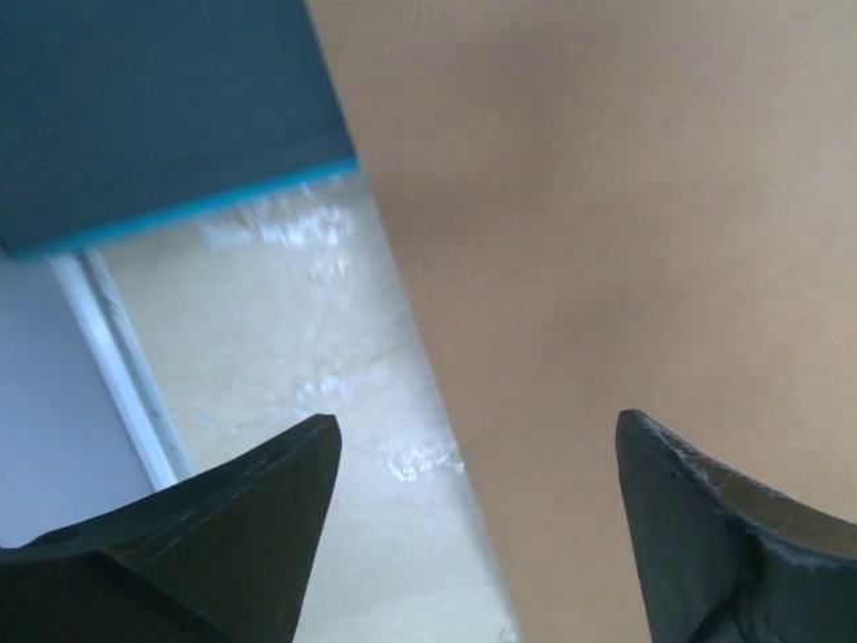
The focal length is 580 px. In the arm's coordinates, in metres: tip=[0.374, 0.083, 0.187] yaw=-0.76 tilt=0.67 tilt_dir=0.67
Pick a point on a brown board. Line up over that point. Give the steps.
Brown board: at (722, 197)
Going straight down, the gripper lands at: (457, 321)
Offset right in the picture ≈ 0.151 m
Offset up in the picture ≈ 0.069 m
Picture right, in the arm's axes = (cos(yaw), sin(yaw)) = (cos(-0.76), sin(-0.76)) = (0.725, -0.689)
Picture up, in the arm's axes = (-sin(yaw), cos(yaw)) = (0.689, 0.725)
Move = offset right * picture right + offset up * picture up = 0.151 * (0.725, -0.689) + 0.069 * (0.689, 0.725) = (0.157, -0.054) m
Target = tip + move = (0.374, 0.083) + (0.157, -0.054) = (0.531, 0.029) m
Distance to move = sqrt(0.157^2 + (-0.054)^2) = 0.166 m
Already lined up (within 0.02 m)? 0.166 >= 0.02, so no
